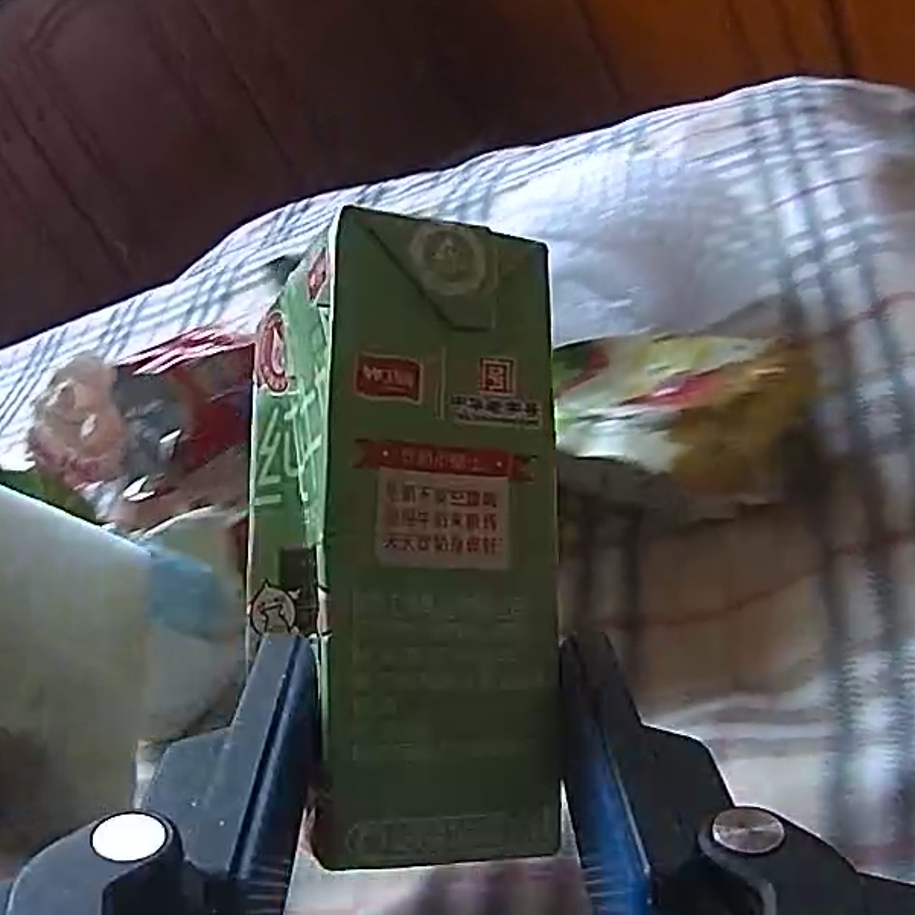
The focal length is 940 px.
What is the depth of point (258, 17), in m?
1.48
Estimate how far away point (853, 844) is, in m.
0.14
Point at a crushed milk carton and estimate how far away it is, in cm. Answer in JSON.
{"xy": [402, 542], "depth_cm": 11.2}
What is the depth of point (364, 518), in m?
0.11
